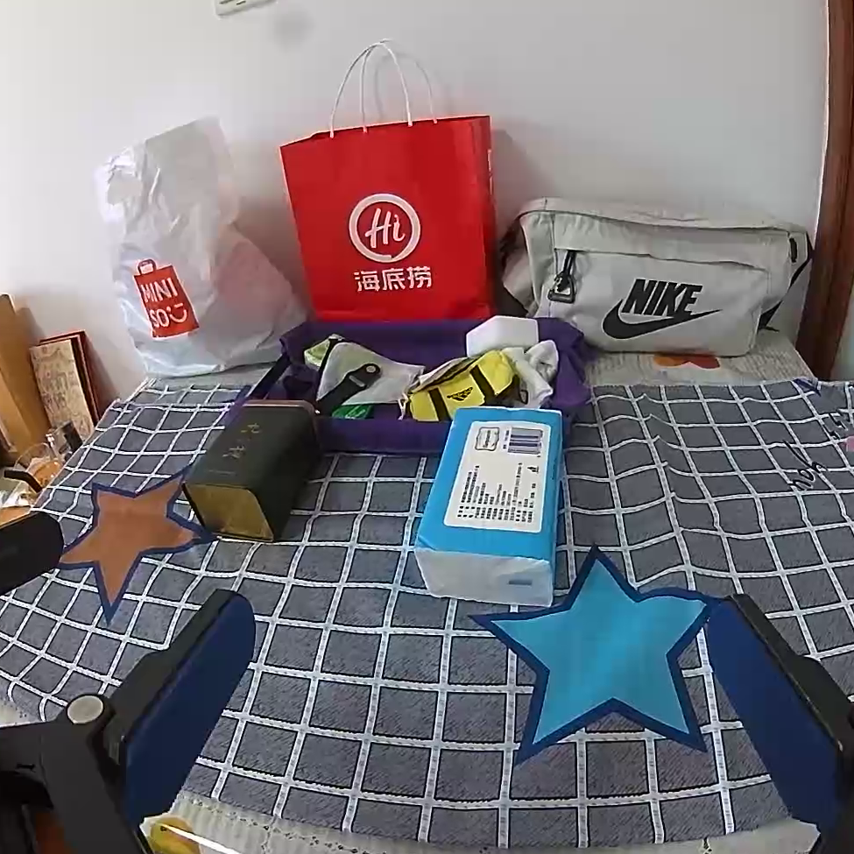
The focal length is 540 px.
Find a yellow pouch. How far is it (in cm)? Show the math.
Position in the image: (482, 381)
Edge pixels: (407, 402), (516, 372)
Apparent size = √((516 − 407)² + (402 − 372)²) = 113 px
Physical size ≈ 11.3 cm
Distance = focal length × physical size / apparent size = 540 × 11.3 / 113 = 54.0 cm
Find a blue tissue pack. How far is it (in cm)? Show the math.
Position in the image: (487, 535)
Edge pixels: (428, 500), (557, 509)
Apparent size = √((557 − 428)² + (509 − 500)²) = 129 px
Physical size ≈ 8.9 cm
Distance = focal length × physical size / apparent size = 540 × 8.9 / 129 = 37.3 cm
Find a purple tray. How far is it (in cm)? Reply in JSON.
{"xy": [428, 342], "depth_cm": 64.8}
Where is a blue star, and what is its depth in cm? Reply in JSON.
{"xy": [603, 650], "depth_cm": 32.4}
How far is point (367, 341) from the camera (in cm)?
66.1
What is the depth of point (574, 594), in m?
0.366
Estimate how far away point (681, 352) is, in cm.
62.3
